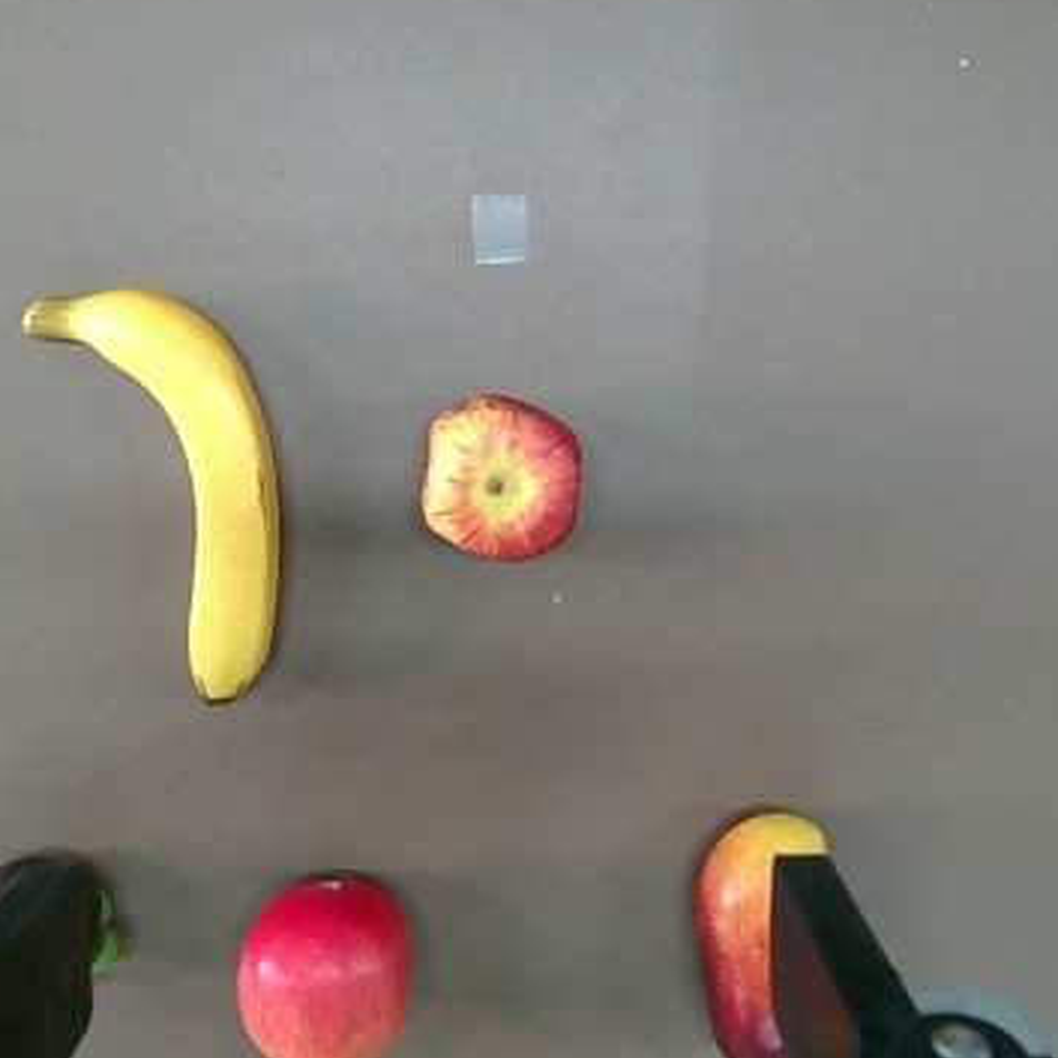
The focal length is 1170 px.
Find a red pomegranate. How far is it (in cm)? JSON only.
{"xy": [325, 978], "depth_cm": 48.3}
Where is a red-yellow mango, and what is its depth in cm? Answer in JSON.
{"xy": [738, 930], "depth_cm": 50.3}
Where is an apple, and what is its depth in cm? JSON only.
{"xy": [502, 481], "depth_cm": 46.4}
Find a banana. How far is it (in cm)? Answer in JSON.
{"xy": [226, 490], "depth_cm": 48.4}
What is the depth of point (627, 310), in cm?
51.4
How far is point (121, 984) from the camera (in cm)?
54.6
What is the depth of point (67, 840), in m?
0.537
